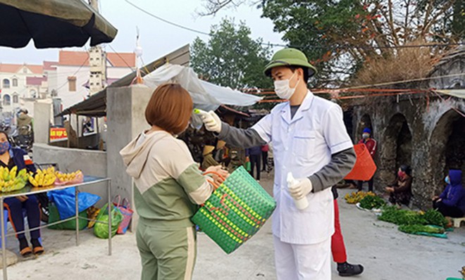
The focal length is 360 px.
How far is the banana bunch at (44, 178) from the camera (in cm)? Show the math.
Opposite edges: (28, 180), (56, 175)
Actual size ≈ 31.5 cm
Size in pixels = √((56 - 28)² + (180 - 175)²) = 28 px
Depth = focal length × actual size / size in pixels = 360 × 31.5 / 28 = 405.0 cm
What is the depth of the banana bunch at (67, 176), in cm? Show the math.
Opposite edges: (56, 178), (83, 175)
Actual size ≈ 32.0 cm
Size in pixels = √((83 - 56)² + (178 - 175)²) = 27 px
Depth = focal length × actual size / size in pixels = 360 × 32.0 / 27 = 426.7 cm
